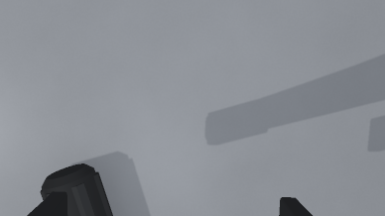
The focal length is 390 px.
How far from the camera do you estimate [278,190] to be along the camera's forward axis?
18.7 centimetres

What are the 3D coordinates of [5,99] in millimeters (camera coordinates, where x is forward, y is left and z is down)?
(181, 88, -4)

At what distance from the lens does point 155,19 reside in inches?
6.94

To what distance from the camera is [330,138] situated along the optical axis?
18.4cm

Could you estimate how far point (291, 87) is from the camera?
0.592ft

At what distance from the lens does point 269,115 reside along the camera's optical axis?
0.182 m

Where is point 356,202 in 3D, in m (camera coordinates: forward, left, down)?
(0.188, -0.076, 0.044)

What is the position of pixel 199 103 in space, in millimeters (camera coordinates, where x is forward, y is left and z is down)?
(181, -3, -2)

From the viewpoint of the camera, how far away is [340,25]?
0.177 metres

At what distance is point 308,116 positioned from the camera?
0.182 m

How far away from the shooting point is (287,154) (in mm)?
185

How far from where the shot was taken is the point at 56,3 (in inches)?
6.89
